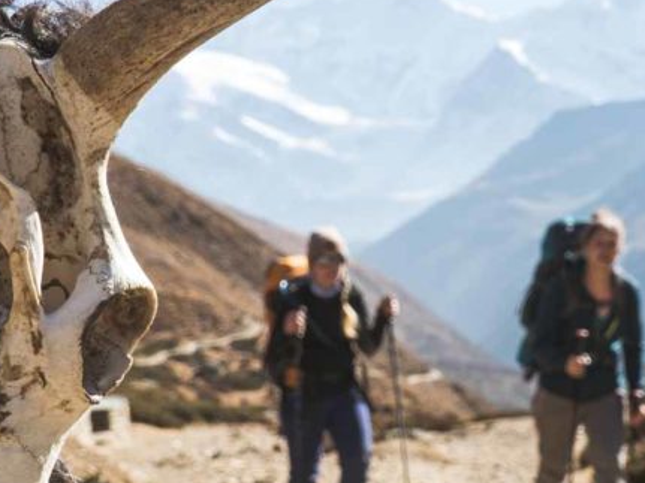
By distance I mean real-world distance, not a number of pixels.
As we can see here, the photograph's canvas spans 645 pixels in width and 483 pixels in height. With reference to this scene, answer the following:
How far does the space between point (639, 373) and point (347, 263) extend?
213 centimetres

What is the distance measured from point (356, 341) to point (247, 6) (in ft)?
16.1

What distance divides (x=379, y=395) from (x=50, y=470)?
38517mm

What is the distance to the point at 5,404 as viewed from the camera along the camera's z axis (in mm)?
2416

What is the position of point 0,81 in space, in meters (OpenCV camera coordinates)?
(-0.72, -0.35, 2.52)

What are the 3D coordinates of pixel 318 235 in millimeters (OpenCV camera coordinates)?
(-27, -34, 7137)

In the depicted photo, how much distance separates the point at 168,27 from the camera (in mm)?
2367

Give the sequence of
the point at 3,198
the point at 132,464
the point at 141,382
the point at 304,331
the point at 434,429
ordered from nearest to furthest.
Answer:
the point at 3,198 → the point at 304,331 → the point at 132,464 → the point at 434,429 → the point at 141,382

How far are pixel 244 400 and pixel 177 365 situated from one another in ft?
17.6

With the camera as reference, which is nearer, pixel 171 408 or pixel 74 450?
pixel 74 450

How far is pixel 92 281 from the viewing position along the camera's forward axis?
257 cm

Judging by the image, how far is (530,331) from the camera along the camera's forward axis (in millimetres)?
7550

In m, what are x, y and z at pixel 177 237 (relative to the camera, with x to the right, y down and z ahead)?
(-7.93, -0.20, 60.81)

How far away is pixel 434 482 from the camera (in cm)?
1252

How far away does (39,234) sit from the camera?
2483mm

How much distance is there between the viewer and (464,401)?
45663 mm

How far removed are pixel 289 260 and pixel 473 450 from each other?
9.29 meters

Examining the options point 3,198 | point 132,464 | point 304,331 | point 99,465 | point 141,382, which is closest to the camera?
point 3,198

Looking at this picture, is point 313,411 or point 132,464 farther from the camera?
point 132,464

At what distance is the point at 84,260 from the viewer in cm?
262

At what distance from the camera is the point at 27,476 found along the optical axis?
247 cm

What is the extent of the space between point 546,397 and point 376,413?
19089 mm

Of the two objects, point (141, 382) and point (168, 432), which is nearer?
point (168, 432)
